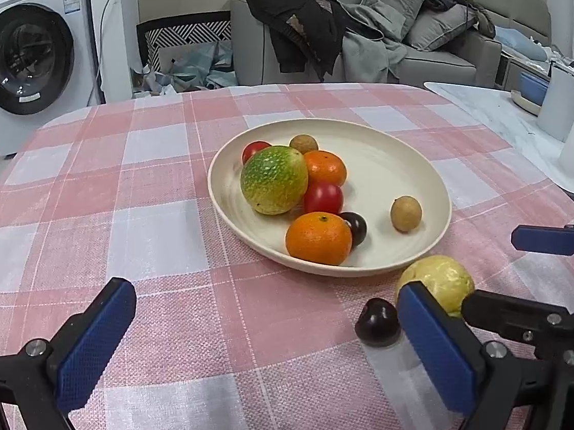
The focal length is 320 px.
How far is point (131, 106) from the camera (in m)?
0.417
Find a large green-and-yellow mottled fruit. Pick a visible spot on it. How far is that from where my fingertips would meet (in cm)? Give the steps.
Where the fingertips would meet: at (265, 271), depth ≈ 13.1 cm
Large green-and-yellow mottled fruit: at (273, 179), depth ≈ 20.9 cm
Ahead = object depth - fingertip depth = 20.9 - 13.1 = 7.8 cm
Right of the fingertips ≈ 0.5 cm
Down from the fingertips ≈ -4.1 cm
Distance = sqrt(ahead^2 + right^2 + down^2) = sqrt(7.8^2 + 0.5^2 + (-4.1)^2) = 8.8 cm
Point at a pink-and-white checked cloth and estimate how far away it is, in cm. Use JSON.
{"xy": [152, 228], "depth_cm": 22.9}
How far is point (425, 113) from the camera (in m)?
0.427
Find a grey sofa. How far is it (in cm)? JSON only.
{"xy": [438, 67], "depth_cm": 120.0}
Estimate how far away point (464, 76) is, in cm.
126.5
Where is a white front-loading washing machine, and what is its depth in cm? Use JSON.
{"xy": [29, 49], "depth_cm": 103.5}
